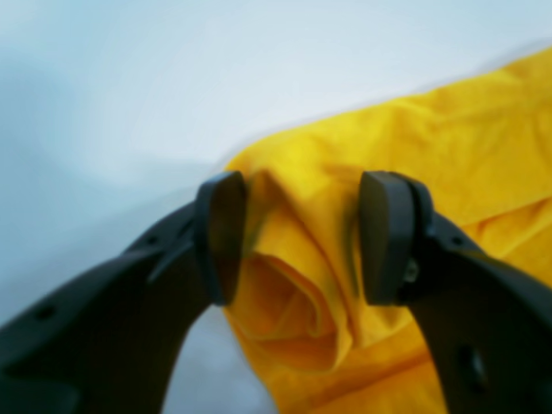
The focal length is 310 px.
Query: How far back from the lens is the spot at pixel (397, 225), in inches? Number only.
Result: 2.9
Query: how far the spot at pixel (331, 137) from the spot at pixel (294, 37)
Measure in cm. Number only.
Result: 4.7
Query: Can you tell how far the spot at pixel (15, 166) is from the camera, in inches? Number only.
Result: 5.6
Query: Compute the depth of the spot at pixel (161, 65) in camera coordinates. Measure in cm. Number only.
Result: 13.2
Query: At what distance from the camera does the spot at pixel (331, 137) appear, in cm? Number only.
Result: 10.9
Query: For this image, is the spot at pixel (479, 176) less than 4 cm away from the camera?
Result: No.
